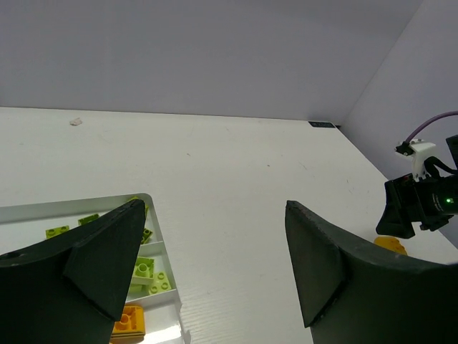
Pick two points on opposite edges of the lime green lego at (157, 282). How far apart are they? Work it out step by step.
Actual span ≈ 3.1 cm
Opposite edges: (146, 286), (167, 279)
Span in pixels = sqrt((167 - 146)^2 + (286 - 279)^2) = 22 px
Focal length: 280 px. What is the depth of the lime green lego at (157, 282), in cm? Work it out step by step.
Depth = focal length * actual span / span in pixels = 280 * 3.1 / 22 = 39.5 cm
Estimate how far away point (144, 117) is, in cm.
72.5
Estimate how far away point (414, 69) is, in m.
0.813
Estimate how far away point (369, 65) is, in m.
0.889
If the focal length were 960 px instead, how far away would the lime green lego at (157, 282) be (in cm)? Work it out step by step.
Depth = focal length * actual span / span in pixels = 960 * 3.1 / 22 = 135.3 cm
